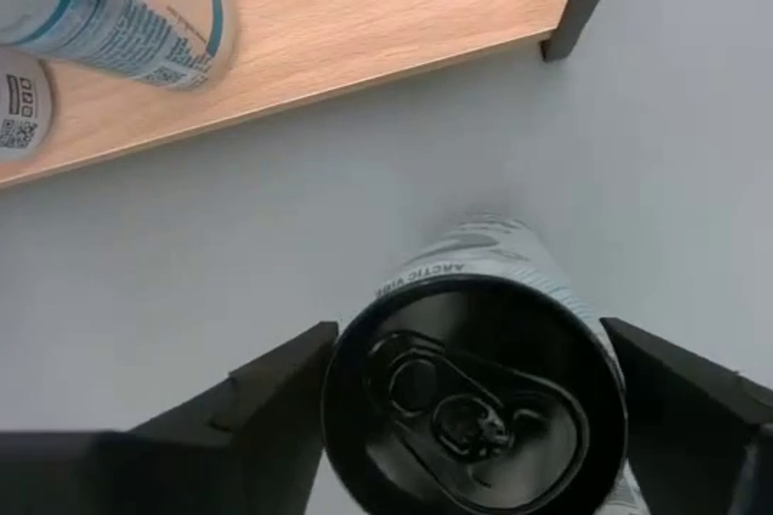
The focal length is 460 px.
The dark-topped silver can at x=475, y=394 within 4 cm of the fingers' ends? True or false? True
